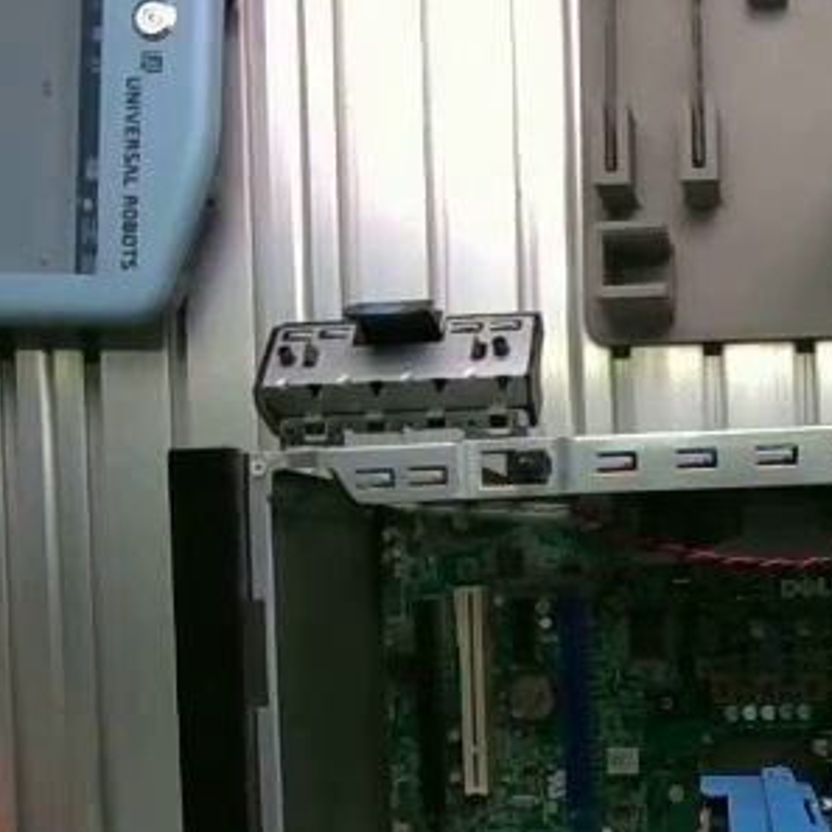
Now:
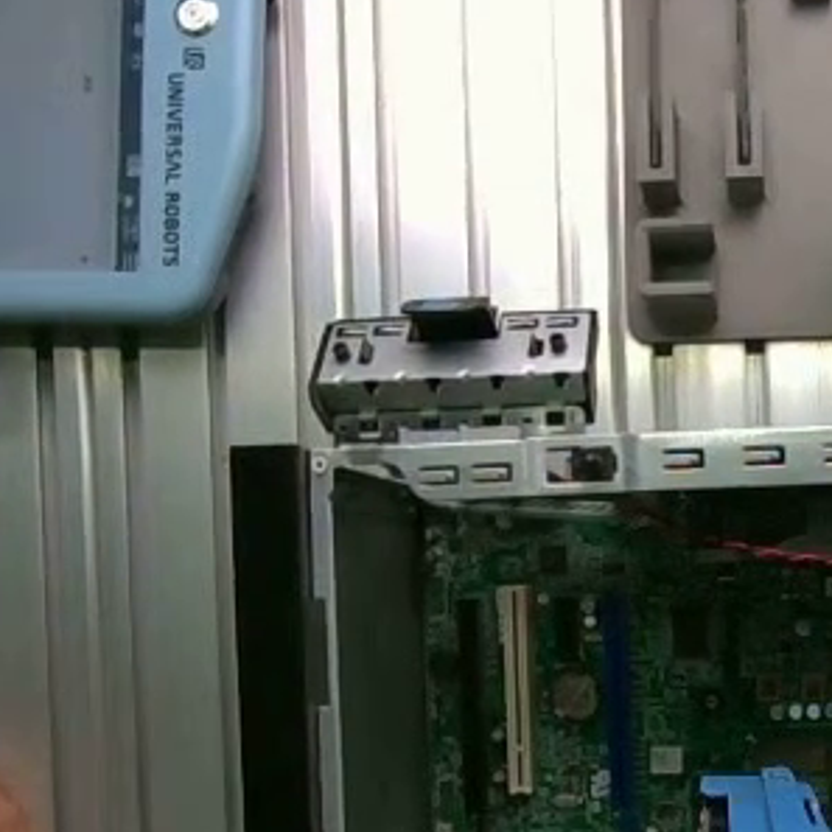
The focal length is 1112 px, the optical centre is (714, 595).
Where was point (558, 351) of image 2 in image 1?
[501, 354]
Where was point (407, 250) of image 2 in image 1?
[367, 253]
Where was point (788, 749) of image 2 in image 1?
[743, 750]
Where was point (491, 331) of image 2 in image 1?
[435, 335]
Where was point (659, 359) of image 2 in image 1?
[617, 362]
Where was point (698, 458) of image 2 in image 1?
[631, 461]
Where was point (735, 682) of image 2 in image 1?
[690, 683]
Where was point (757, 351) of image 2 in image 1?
[715, 353]
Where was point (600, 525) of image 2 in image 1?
[556, 527]
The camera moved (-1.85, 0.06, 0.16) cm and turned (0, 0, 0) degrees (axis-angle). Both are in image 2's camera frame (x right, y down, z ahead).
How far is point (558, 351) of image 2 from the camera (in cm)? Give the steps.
Match in image 1: (501, 354)
Lens distortion: small
With the camera's turn undone = (501, 354) rotated by (0, 0, 0) degrees = (501, 354)
Disparity in x = 501 - 558 = -57 px
Pixels from centre = 501 - 714 = -213 px
Depth = (focal length * move right - pixels from centre * move ahead) / disparity = (1112 * (-1.85) - (-213) * 0.16) / (-57) = (-2057.2 - (-34.08)) / (-57) = -2023.12 / (-57) = 35.5 cm
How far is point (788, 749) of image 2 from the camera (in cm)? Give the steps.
Match in image 1: (743, 750)
Lens distortion: small
With the camera's turn undone = (743, 750) rotated by (0, 0, 0) degrees = (743, 750)
Disparity in x = 743 - 788 = -45 px
Pixels from centre = 743 - 714 = 29 px
Depth = (focal length * move right - pixels from centre * move ahead) / disparity = (1112 * (-1.85) - 29 * 0.16) / (-45) = (-2057.2 - 4.64) / (-45) = -2061.84 / (-45) = 45.8 cm
